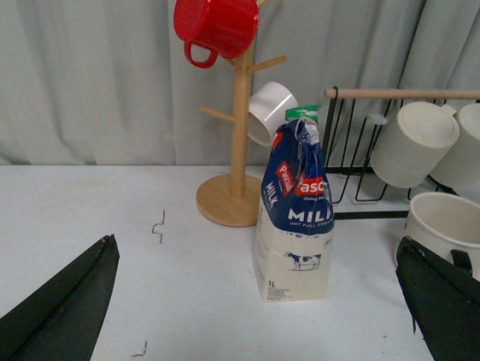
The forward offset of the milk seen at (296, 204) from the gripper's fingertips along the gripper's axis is 17.3 centimeters.
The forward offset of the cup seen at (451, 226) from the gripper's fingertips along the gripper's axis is 25.2 centimeters.
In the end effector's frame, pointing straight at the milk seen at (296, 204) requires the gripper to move down.
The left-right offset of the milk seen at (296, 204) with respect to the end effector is 6.1 centimeters to the right.
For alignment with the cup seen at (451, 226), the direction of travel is right.
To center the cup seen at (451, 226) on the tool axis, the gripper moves 28.2 centimeters to the right and 20.7 centimeters down.
